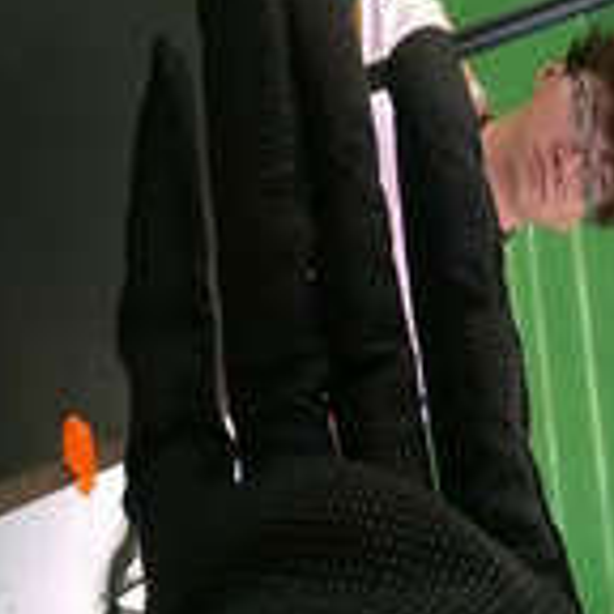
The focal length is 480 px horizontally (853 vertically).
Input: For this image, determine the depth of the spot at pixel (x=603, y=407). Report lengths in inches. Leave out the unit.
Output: 46.0
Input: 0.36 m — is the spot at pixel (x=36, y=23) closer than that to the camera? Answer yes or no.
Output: yes
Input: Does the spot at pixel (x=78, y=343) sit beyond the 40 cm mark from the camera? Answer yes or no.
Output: no
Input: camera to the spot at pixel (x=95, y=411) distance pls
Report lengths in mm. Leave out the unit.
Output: 224
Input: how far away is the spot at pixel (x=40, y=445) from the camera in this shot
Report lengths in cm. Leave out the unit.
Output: 19.4
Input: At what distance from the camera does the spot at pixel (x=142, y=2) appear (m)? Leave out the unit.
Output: 0.294
